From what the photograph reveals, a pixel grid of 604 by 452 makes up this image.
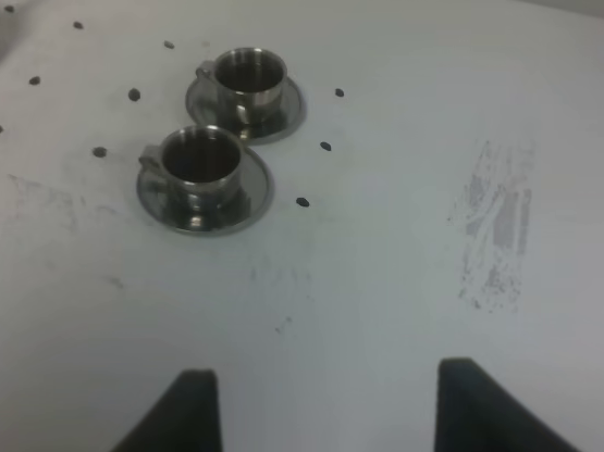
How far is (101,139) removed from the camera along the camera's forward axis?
19.95 inches

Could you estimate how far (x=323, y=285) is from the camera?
1.410 feet

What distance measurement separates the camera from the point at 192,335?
1.304 feet

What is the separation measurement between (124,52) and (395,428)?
40.2 cm

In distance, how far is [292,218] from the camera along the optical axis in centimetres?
46.7

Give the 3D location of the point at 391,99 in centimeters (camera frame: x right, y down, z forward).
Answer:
(7.7, -10.9, 56.7)

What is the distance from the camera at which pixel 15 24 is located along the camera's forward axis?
0.600 metres

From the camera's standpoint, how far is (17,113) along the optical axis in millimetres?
520

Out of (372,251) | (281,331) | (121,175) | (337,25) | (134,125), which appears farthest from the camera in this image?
(337,25)

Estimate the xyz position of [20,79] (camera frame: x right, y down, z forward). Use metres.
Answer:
(-0.234, -0.121, 0.548)

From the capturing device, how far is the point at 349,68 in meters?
0.594

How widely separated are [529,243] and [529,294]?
1.79 inches

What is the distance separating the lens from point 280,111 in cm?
53.2

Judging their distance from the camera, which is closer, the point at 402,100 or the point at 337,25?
the point at 402,100

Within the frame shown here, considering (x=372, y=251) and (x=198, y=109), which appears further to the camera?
(x=198, y=109)

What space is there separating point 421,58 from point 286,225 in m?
0.246

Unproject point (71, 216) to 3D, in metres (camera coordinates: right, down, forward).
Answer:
(-0.159, -0.006, 0.453)

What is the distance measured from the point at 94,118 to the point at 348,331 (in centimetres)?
27.2

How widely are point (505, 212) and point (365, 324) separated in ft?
0.492

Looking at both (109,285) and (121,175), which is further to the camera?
(121,175)

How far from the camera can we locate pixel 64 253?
0.431 metres

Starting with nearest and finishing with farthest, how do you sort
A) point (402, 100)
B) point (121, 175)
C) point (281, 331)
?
point (281, 331) → point (121, 175) → point (402, 100)

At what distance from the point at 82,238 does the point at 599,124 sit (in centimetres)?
42.5
